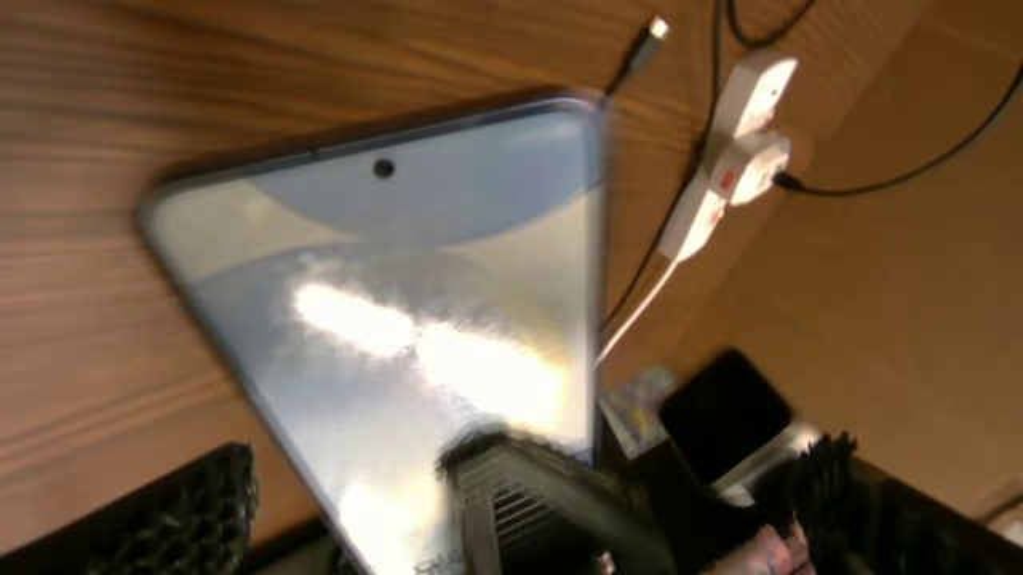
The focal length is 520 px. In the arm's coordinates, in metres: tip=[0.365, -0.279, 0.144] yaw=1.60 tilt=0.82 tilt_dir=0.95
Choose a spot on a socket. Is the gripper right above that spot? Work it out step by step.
Socket: pixel (737, 147)
Spot straight below the gripper: (201, 103)
Error right in the picture ≈ 0.335 m
Error up in the picture ≈ -0.160 m
Picture right, in the arm's axes = (cos(yaw), sin(yaw)) = (cos(1.60), sin(1.60)) = (-0.029, 1.000)
Picture up, in the arm's axes = (-sin(yaw), cos(yaw)) = (-1.000, -0.029)
Move = error right × picture right + error up × picture up = 0.335 × (-0.029, 1.000) + (-0.160) × (-1.000, -0.029) = (0.150, 0.340) m
Goal = tip + move = (0.365, -0.279) + (0.150, 0.340) = (0.515, 0.061) m
Distance to move = √(0.150² + 0.340²) = 0.372 m
Lined up (within 0.02 m)? 0.372 ≥ 0.02, so no
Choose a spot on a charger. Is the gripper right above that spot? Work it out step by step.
Charger: pixel (654, 32)
Spot straight below the gripper: (201, 103)
Error right in the picture ≈ 0.232 m
Error up in the picture ≈ -0.047 m (measured parallel to the ground, though from here the point appears above the landing spot)
Picture right, in the arm's axes = (cos(yaw), sin(yaw)) = (cos(1.60), sin(1.60)) = (-0.029, 1.000)
Picture up, in the arm's axes = (-sin(yaw), cos(yaw)) = (-1.000, -0.029)
Move = error right × picture right + error up × picture up = 0.232 × (-0.029, 1.000) + (-0.047) × (-1.000, -0.029) = (0.040, 0.233) m
Goal = tip + move = (0.365, -0.279) + (0.040, 0.233) = (0.405, -0.046) m
Distance to move = √(0.040² + 0.233²) = 0.236 m
Lined up (within 0.02 m)? 0.236 ≥ 0.02, so no
